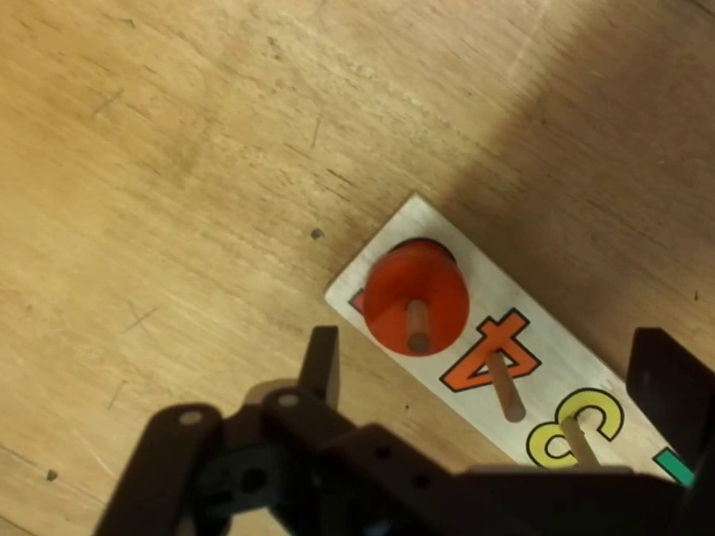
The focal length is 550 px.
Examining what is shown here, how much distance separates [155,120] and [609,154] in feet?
0.545

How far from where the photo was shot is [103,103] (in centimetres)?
20.6

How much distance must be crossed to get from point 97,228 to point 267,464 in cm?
14.7

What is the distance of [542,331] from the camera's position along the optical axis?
211 millimetres

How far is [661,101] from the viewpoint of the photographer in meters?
0.186

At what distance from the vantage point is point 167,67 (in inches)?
7.88

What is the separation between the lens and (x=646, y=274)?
203mm

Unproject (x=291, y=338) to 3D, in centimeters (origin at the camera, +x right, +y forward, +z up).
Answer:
(-2.7, 22.5, -2.9)

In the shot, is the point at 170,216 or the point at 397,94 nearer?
the point at 397,94

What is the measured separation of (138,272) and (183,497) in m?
0.152

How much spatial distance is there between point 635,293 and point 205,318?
0.170 meters

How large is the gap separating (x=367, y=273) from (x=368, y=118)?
5.8 centimetres

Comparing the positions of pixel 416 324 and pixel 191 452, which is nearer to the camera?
pixel 191 452

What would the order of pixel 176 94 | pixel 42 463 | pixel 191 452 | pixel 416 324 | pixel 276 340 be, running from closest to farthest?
pixel 191 452 → pixel 416 324 → pixel 176 94 → pixel 276 340 → pixel 42 463

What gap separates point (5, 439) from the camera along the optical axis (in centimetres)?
25.2

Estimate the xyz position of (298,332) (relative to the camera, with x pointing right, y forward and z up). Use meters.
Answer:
(-0.024, 0.224, -0.026)

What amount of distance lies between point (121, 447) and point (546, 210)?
0.207 metres

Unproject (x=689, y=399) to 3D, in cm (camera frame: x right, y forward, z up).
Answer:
(7.8, 12.5, -3.1)

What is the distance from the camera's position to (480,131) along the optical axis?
0.195 meters

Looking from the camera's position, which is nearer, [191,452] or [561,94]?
[191,452]

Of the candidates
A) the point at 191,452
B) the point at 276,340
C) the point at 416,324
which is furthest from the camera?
the point at 276,340

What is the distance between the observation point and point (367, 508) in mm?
85

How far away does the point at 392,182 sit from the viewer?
0.203 m
